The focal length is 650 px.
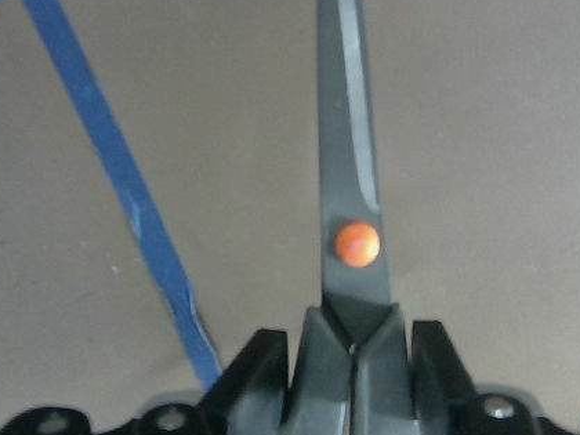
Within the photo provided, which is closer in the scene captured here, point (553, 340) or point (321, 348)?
point (321, 348)

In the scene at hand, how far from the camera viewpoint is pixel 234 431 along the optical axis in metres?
0.109

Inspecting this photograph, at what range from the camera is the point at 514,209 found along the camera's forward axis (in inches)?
8.69

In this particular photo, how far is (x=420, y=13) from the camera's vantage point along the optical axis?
7.91 inches

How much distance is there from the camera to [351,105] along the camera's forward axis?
148 millimetres

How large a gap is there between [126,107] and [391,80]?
0.085 meters

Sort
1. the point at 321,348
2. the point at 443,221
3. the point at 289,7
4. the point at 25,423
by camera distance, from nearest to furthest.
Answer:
the point at 25,423 < the point at 321,348 < the point at 289,7 < the point at 443,221

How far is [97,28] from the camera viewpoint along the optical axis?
19.6 cm

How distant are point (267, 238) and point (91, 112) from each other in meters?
0.069

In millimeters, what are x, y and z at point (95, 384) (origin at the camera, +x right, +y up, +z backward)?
(-68, -59, -229)

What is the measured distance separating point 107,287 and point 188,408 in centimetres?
11.9

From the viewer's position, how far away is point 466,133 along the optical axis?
212 millimetres

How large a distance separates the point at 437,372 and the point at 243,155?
0.106 meters

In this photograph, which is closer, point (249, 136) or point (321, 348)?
point (321, 348)

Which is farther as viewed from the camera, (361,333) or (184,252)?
(184,252)

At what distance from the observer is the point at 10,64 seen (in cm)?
19.8

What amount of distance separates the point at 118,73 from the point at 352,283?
0.104 m

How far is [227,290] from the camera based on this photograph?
22.3 cm

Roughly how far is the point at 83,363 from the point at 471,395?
15.1cm

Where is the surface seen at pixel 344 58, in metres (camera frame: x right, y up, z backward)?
(0.013, 0.037, -0.147)

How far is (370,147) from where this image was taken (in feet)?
0.491

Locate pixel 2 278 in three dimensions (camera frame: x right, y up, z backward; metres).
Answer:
(-0.095, -0.020, -0.216)

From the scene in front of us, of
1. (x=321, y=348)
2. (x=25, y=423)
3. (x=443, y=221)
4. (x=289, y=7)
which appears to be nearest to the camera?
(x=25, y=423)
